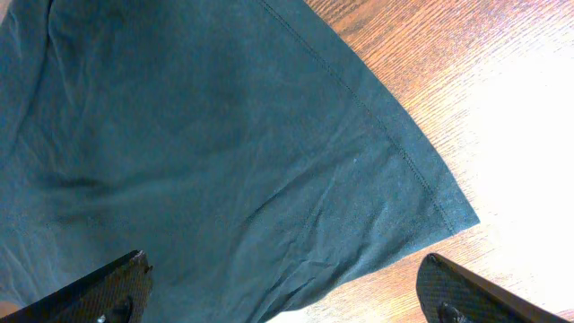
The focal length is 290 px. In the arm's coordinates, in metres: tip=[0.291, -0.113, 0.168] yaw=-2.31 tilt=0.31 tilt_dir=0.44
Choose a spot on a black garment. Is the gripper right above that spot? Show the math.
Black garment: at (212, 144)
Going straight down, the gripper lands at: (344, 140)
Error right in the image ≈ -0.134 m
Error up in the image ≈ -0.015 m
Image right, in the arm's axes = (cos(yaw), sin(yaw)) = (cos(-2.31), sin(-2.31)) = (-0.674, -0.739)
Image up, in the arm's axes = (-sin(yaw), cos(yaw)) = (0.739, -0.674)
Move = error right × image right + error up × image up = -0.134 × (-0.674, -0.739) + (-0.015) × (0.739, -0.674) = (0.079, 0.109) m
New position = tip + move = (0.291, -0.113) + (0.079, 0.109) = (0.370, -0.004) m
Distance to move = √(0.079² + 0.109²) = 0.135 m
Lined up (within 0.02 m)? 0.135 ≥ 0.02, so no
